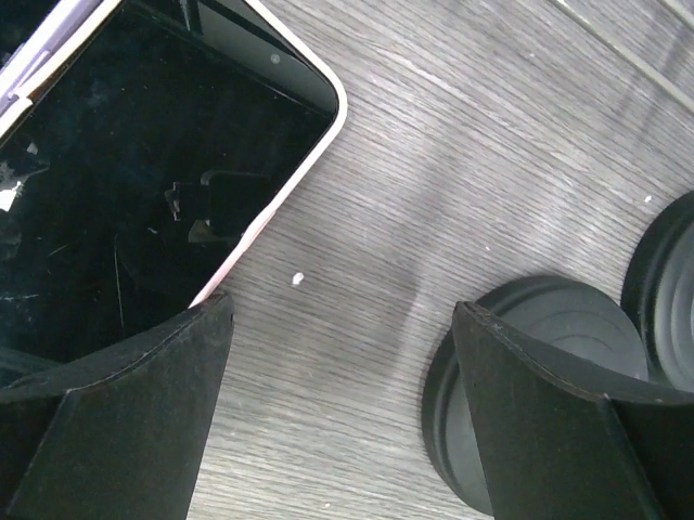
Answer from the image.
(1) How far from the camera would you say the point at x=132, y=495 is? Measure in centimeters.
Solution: I'd say 8.3 cm.
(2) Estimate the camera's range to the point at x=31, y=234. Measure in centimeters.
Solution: I'd say 12.3 cm.
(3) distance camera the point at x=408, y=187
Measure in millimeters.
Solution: Close to 165 mm.
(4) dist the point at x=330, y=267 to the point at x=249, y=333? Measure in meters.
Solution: Looks like 0.038 m.
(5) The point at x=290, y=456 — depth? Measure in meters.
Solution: It's 0.166 m away.
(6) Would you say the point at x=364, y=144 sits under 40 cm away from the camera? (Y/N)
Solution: Y
